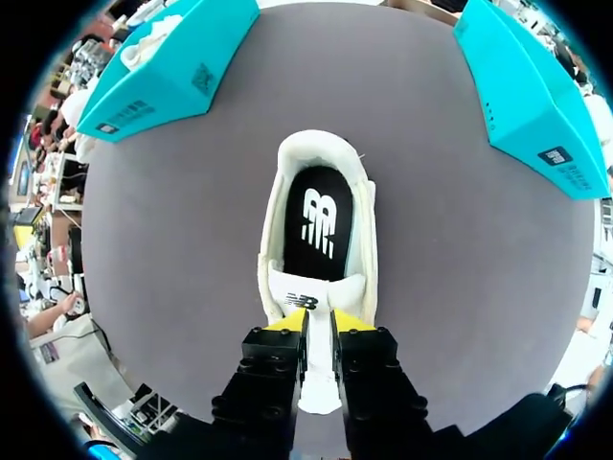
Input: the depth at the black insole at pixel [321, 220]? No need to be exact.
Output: 7 in
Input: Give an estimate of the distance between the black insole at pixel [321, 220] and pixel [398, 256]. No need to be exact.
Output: 4 in
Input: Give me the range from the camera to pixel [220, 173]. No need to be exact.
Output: 9 in
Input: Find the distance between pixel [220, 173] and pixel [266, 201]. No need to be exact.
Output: 3 in
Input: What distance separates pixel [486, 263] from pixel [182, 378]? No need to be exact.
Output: 22 in
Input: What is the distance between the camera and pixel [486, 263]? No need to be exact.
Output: 8 in
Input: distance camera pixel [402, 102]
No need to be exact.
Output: 8 in
